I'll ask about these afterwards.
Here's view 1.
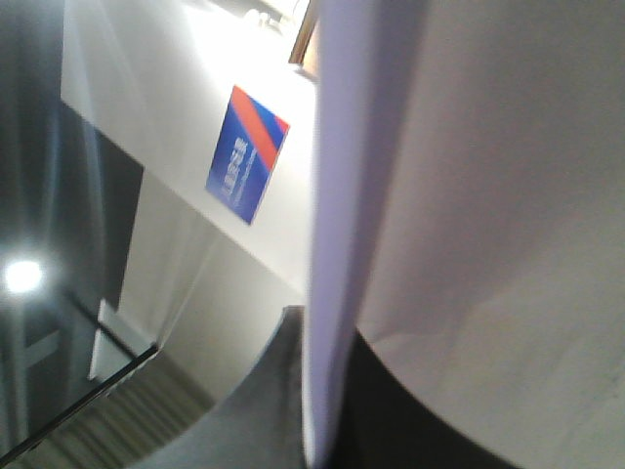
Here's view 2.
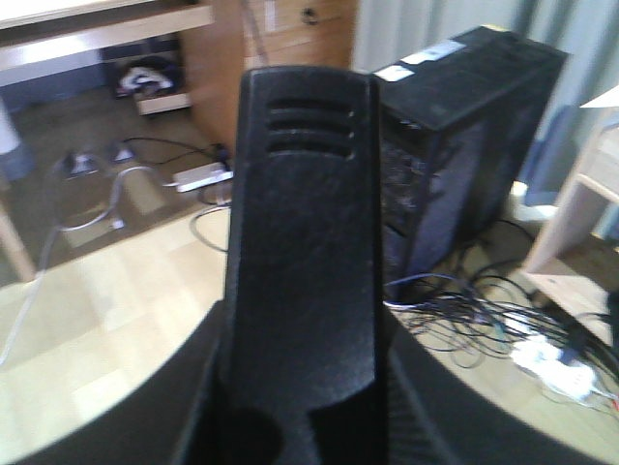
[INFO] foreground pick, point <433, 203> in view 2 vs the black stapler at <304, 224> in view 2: the black stapler at <304, 224> in view 2
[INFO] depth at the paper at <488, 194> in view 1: 419 mm
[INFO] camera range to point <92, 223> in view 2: 1587 mm
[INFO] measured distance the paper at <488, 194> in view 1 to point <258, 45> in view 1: 1500 mm
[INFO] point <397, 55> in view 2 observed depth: 1987 mm
